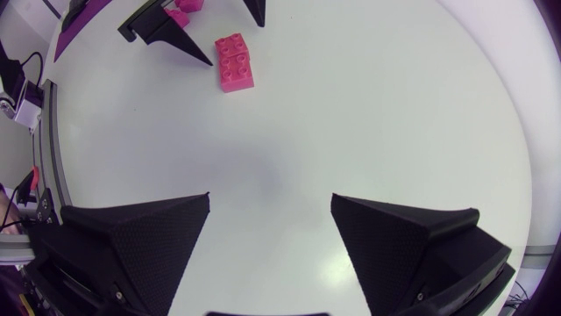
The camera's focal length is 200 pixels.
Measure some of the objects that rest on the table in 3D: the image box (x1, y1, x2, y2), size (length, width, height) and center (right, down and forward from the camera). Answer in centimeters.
1. pink toy brick: [219, 53, 254, 92], [3.4, 3.2, 2.1], [-4.5, -8.6, 18.9] cm

